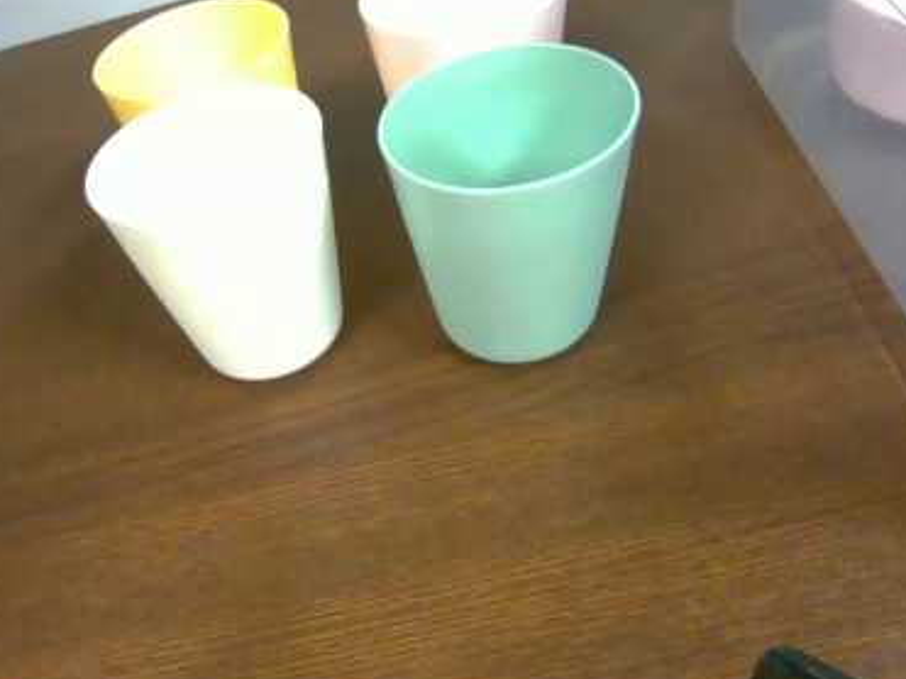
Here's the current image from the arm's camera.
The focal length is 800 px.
To avoid crossing, the arm entering from the image's right edge should take which object, the white cup at (208,181) or the pink cup at (440,18)?
=> the pink cup
Which side of the yellow cup at (218,37) is the midpoint between the yellow cup at (218,37) and the green cup at (506,130), left or right?
=> right
In the camera image, which one lacks the other on its left side: the yellow cup at (218,37) or the green cup at (506,130)?
=> the yellow cup
In a pixel editor, which arrow, right or left, would you hold to drag a marker placed on the pink cup at (440,18) over to the white cup at (208,181)?
=> left
